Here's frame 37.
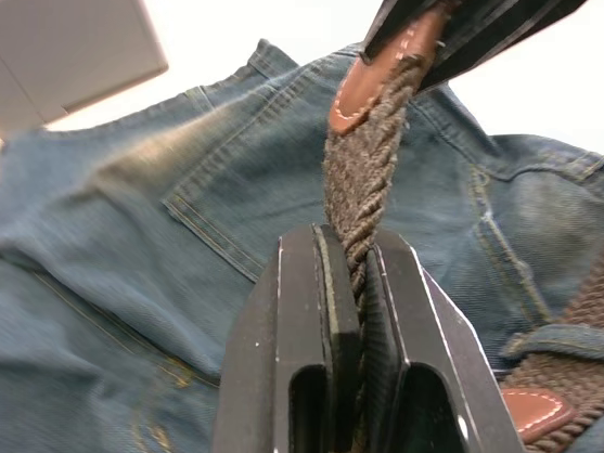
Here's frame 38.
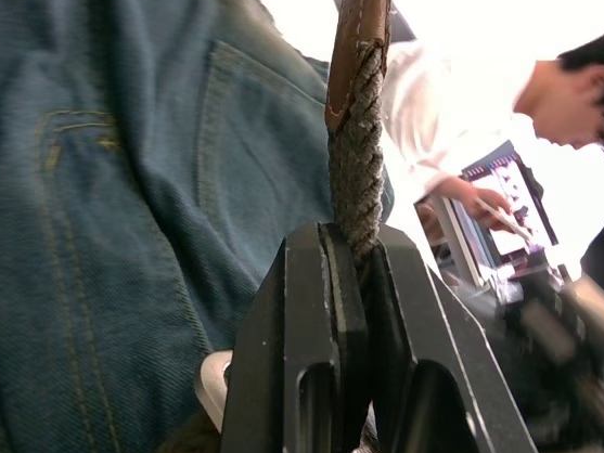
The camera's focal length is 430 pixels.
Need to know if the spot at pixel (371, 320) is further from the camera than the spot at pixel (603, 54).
No
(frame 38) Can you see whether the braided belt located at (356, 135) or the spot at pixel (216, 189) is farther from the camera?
The spot at pixel (216, 189)
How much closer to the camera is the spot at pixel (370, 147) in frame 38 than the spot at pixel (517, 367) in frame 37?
8.6 centimetres
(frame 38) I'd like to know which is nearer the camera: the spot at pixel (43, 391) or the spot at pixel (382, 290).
The spot at pixel (382, 290)
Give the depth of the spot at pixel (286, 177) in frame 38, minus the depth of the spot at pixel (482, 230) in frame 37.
8.5 centimetres
